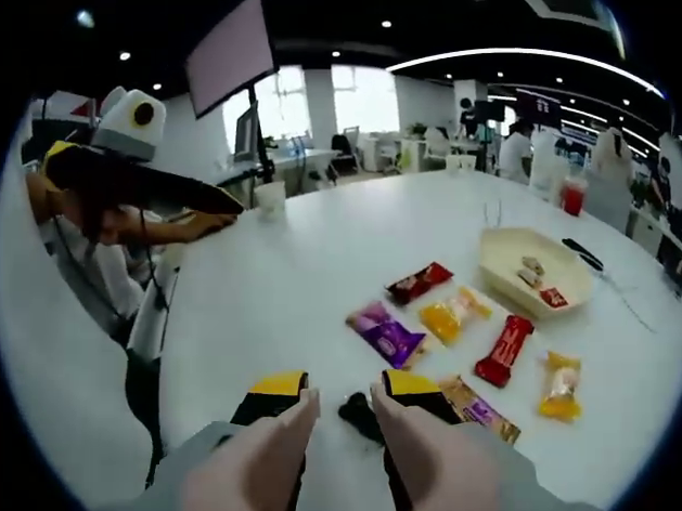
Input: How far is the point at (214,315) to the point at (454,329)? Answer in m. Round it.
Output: Straight line: 0.28m.
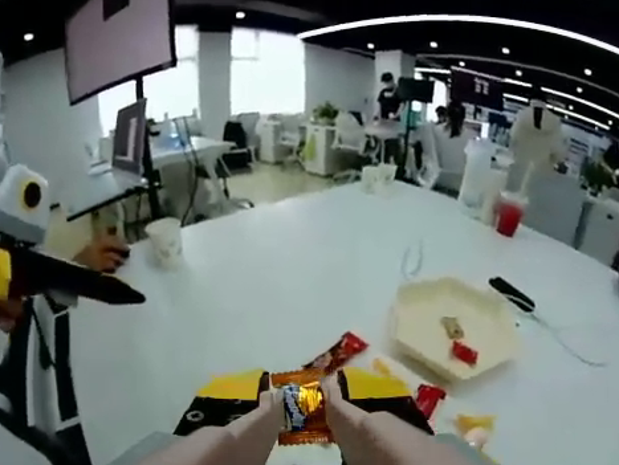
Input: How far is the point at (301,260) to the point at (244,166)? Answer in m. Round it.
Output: Straight line: 1.97m.
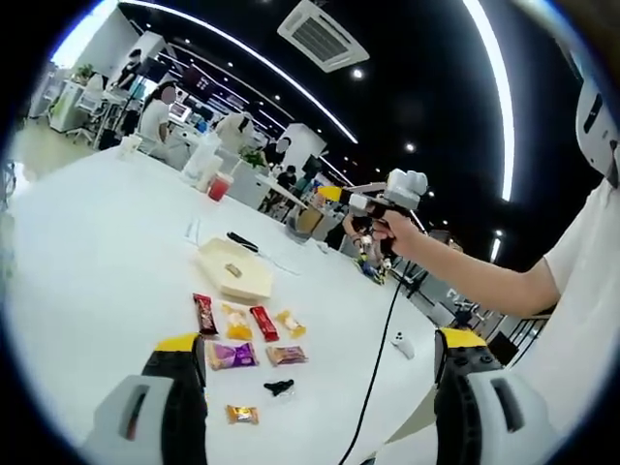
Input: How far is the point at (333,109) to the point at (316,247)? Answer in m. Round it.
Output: Straight line: 3.77m.
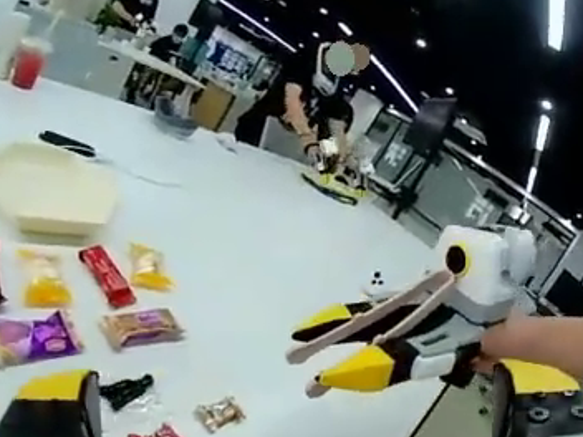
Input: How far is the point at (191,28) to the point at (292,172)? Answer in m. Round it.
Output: Straight line: 3.18m.
